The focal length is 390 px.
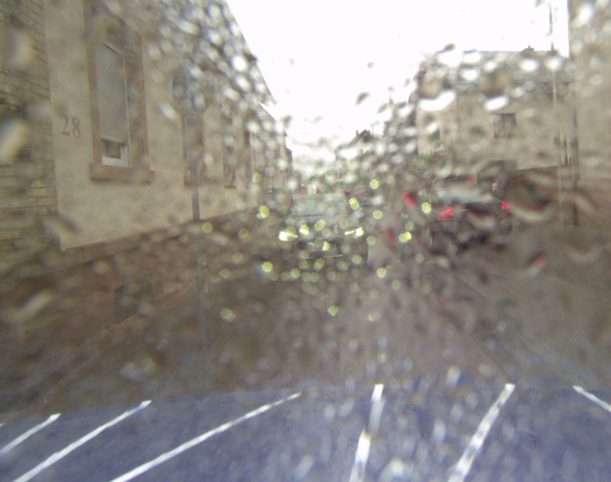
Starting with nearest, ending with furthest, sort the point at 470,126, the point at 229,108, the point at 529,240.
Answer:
1. the point at 529,240
2. the point at 229,108
3. the point at 470,126

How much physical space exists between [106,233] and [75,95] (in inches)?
59.4

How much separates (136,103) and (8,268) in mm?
2960

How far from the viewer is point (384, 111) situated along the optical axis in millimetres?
28058

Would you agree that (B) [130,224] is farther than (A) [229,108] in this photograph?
No

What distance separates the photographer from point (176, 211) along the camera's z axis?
7034 millimetres

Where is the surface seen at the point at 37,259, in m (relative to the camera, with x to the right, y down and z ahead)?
(-2.18, 0.11, 3.84)

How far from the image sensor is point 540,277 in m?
5.88

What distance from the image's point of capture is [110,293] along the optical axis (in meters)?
4.97

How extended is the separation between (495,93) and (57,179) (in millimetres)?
20333

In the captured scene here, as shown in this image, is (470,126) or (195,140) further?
(470,126)

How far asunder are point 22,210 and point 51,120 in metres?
0.97

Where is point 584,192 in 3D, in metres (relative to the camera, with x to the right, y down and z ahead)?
(7.04, -1.16, 8.54)

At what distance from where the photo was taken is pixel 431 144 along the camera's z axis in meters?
23.7

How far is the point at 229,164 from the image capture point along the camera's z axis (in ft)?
36.4

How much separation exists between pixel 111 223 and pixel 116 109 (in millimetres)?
1581

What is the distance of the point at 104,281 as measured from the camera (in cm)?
482

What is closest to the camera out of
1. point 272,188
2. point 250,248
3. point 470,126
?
point 250,248

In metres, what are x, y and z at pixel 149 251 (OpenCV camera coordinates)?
(-1.98, 0.09, 5.74)

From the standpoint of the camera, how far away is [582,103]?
27.1 feet

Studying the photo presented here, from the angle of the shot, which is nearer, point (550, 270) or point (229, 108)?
point (550, 270)

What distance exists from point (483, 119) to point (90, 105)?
745 inches

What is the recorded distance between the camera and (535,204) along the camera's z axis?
11013 mm
